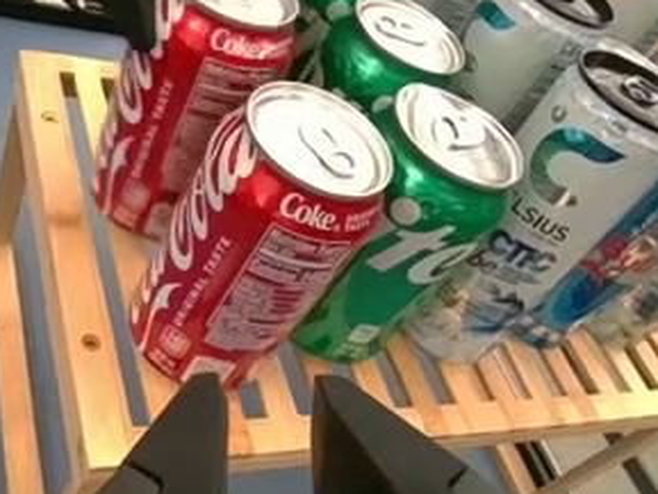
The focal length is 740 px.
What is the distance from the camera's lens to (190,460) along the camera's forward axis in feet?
0.237

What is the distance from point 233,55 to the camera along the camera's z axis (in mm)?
278

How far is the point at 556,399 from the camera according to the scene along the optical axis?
0.419 m

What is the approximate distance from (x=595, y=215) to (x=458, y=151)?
0.075 metres

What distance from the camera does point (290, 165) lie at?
235 millimetres

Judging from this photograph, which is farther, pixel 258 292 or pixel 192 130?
pixel 192 130

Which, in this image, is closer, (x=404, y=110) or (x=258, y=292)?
(x=258, y=292)

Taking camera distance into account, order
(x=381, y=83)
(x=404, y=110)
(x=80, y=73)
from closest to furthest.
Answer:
1. (x=404, y=110)
2. (x=381, y=83)
3. (x=80, y=73)

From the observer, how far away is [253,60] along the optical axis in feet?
0.926

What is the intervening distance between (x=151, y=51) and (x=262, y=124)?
73mm

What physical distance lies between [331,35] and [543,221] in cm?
12.3

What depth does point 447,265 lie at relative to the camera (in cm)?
30.0

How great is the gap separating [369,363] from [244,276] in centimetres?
13.3

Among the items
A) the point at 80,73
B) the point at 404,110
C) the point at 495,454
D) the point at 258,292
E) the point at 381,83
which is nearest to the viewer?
the point at 258,292

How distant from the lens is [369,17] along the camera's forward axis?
0.330 meters

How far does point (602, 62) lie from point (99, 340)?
0.239 m

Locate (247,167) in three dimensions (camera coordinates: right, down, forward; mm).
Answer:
(-27, -25, 235)

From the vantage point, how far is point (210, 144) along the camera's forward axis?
252 millimetres

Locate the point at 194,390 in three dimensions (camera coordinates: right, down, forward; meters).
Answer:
(-0.018, 0.019, 0.096)

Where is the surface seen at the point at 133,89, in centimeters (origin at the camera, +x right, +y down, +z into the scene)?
(-8.1, -6.5, 29.8)

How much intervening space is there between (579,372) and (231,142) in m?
0.297

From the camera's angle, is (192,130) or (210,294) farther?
(192,130)

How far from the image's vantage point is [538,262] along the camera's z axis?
1.113 ft
